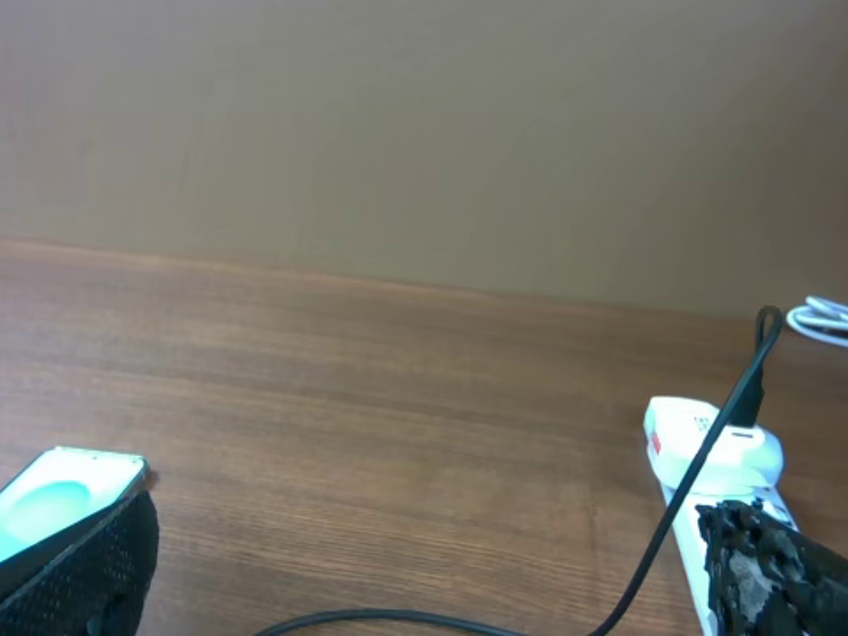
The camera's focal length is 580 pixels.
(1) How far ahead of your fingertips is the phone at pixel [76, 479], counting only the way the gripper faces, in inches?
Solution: Something like 7.4 inches.
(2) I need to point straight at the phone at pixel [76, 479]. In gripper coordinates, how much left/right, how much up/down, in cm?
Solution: Go 21.0 centimetres to the left and 15.3 centimetres down.
